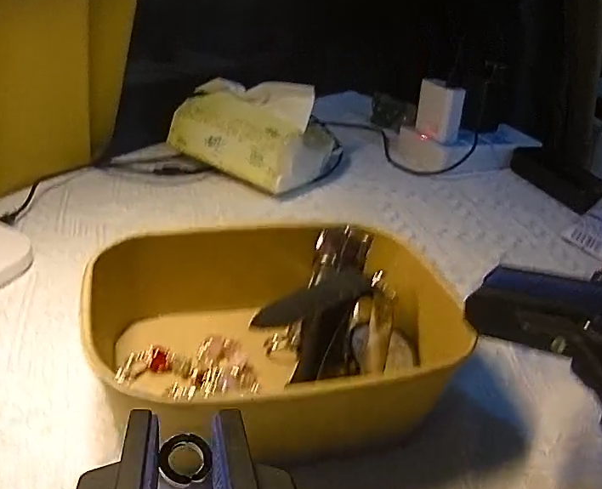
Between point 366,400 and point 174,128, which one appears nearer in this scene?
point 366,400

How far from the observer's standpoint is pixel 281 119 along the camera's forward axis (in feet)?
1.419

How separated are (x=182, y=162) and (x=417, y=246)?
224 mm

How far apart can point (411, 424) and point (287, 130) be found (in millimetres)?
272

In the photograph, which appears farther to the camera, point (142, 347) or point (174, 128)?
point (174, 128)

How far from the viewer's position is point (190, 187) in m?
0.433

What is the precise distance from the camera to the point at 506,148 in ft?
1.841

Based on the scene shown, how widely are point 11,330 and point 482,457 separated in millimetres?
255

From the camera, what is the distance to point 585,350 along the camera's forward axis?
14.3 cm

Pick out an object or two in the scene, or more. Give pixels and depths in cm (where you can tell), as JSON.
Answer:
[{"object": "small silver ring", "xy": [187, 460]}, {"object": "yellow tray", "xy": [360, 424], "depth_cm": 20.0}]

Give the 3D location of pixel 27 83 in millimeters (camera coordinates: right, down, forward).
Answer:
(-205, -130, 353)

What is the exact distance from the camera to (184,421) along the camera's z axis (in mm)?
168

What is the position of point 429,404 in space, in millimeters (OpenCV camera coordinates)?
(57, 66, 213)

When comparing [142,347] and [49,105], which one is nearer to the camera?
[142,347]

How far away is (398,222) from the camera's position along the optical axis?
42.0cm

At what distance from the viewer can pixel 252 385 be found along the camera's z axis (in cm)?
23.7

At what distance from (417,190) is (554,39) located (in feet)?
2.323

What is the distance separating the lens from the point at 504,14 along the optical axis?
96.0 centimetres
